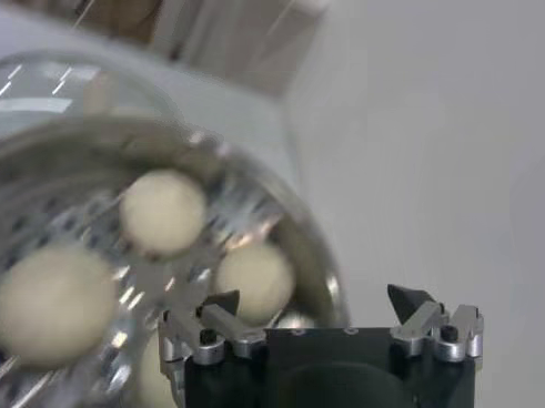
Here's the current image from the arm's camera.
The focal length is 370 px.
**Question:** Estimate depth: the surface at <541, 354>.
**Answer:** Around 33.2 cm.

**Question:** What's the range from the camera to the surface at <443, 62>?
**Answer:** Around 47.9 cm.

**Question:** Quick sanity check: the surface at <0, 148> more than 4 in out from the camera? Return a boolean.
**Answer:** True

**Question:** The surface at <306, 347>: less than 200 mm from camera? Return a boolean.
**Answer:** True

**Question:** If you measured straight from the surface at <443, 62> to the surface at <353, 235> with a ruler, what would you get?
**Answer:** Around 27.6 cm.

